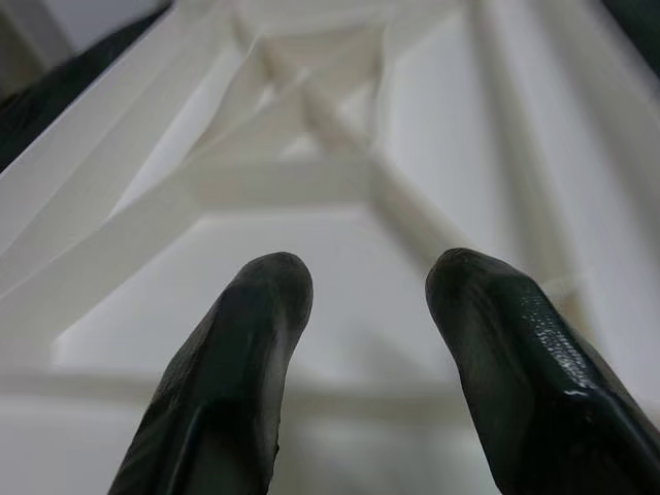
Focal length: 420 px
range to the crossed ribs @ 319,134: 215 millimetres.
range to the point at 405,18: 258 millimetres.
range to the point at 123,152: 217 millimetres.
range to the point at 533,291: 69 millimetres.
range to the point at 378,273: 145 millimetres.
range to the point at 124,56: 273 millimetres.
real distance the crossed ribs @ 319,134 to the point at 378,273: 99 millimetres.
